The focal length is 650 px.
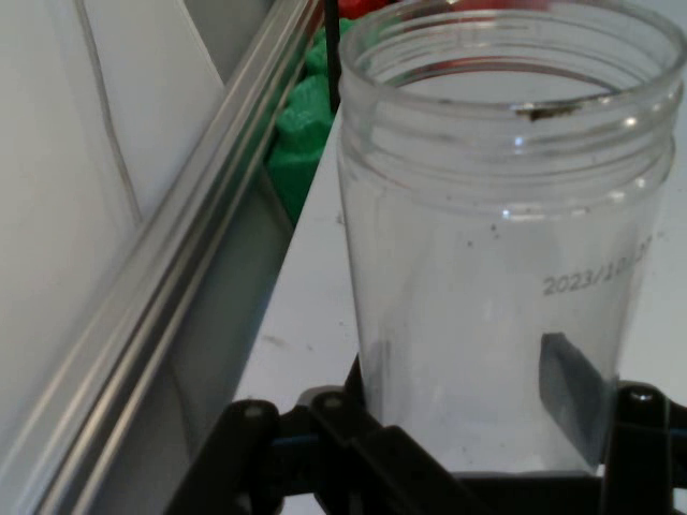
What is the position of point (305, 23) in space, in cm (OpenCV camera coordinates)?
(-5.6, -34.2, 95.0)

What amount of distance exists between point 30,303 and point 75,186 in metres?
0.120

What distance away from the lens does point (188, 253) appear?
62.6 centimetres

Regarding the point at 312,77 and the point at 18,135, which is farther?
the point at 312,77

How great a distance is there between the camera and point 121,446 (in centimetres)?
53.4

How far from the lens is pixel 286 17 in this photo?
3.089ft

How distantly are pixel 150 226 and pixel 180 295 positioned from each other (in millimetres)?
82

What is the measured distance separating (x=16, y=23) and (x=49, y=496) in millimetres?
389

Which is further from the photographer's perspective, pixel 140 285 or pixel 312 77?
pixel 312 77

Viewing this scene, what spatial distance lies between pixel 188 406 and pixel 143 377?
19.5cm

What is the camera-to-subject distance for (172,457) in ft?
2.345

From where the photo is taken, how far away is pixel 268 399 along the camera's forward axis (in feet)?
1.421

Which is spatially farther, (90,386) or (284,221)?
(284,221)

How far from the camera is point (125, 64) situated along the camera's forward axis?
679 millimetres

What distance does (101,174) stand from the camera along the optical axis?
0.640 meters

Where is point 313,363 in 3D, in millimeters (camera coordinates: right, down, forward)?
(-20, 72, 445)

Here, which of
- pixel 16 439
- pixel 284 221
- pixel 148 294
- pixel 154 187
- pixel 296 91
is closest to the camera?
pixel 16 439

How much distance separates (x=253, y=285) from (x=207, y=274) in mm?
254

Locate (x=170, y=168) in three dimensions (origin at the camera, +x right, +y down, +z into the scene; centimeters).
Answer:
(-19.1, -9.8, 71.9)

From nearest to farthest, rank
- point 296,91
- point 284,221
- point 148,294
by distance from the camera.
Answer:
point 148,294 → point 296,91 → point 284,221

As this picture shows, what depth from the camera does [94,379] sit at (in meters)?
0.519

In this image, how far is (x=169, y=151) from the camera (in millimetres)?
728

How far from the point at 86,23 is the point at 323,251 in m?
0.338
